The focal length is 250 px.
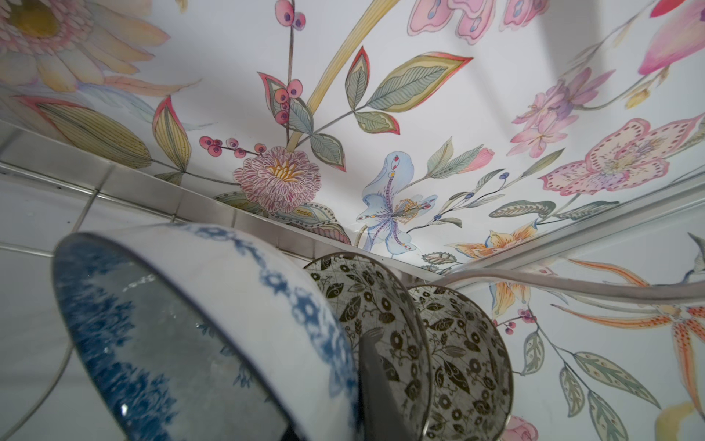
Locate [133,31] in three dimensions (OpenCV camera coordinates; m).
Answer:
(-0.126, -0.099, 0.147)

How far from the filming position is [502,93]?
22.4cm

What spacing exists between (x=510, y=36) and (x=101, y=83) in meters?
0.293

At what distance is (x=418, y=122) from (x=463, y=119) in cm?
4.7

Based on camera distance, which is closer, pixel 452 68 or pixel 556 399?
pixel 452 68

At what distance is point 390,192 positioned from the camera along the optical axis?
0.322 m

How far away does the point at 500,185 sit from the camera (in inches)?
13.29

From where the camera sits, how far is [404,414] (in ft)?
0.465

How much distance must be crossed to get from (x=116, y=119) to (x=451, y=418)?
35.0 centimetres

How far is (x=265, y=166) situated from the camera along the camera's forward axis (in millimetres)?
246

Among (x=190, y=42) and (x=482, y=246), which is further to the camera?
(x=482, y=246)

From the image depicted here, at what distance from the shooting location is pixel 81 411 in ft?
0.408

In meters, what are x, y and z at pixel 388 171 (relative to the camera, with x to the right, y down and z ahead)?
(0.053, -0.041, 0.288)

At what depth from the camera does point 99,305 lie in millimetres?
95

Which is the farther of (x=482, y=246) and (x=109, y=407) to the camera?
(x=482, y=246)

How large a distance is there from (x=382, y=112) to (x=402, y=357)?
0.184 m

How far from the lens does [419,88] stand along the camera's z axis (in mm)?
210
